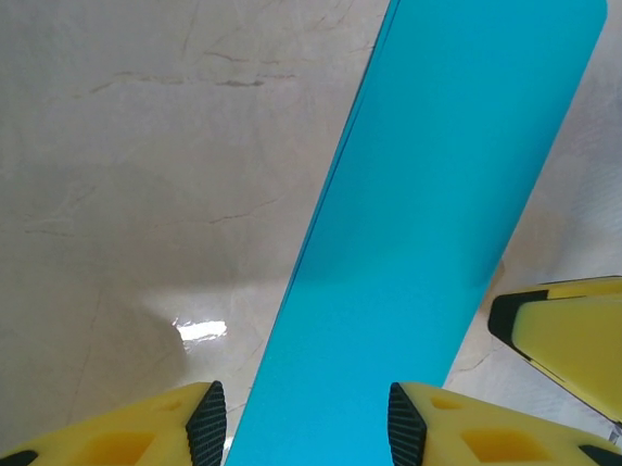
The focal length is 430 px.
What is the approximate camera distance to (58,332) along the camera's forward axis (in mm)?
76

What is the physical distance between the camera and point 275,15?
0.08m

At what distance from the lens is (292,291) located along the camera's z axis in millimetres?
110

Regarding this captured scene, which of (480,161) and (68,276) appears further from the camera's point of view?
(480,161)

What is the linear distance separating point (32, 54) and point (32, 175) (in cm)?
1.8

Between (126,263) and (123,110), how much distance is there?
2.8 cm

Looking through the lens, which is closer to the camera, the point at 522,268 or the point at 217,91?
the point at 217,91

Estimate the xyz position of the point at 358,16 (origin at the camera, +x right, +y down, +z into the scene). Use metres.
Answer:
(0.011, -0.048, 0.095)

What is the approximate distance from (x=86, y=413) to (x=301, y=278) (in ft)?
0.18

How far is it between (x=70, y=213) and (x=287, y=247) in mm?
48

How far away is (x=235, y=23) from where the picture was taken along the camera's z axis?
0.08 meters

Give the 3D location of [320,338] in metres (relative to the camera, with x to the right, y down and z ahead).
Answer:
(0.003, 0.030, 0.122)

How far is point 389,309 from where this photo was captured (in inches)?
5.49

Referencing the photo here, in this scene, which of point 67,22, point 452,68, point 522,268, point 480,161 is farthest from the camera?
point 522,268

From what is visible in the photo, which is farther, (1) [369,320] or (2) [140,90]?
(1) [369,320]

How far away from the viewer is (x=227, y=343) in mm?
102

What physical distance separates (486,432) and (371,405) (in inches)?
3.44

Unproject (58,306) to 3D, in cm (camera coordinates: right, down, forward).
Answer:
(-4.5, 1.3, 7.5)

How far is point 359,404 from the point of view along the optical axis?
0.15m

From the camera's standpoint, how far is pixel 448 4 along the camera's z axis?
0.11 m

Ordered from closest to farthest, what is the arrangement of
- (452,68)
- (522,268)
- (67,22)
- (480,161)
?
1. (67,22)
2. (452,68)
3. (480,161)
4. (522,268)

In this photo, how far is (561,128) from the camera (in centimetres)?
17.4
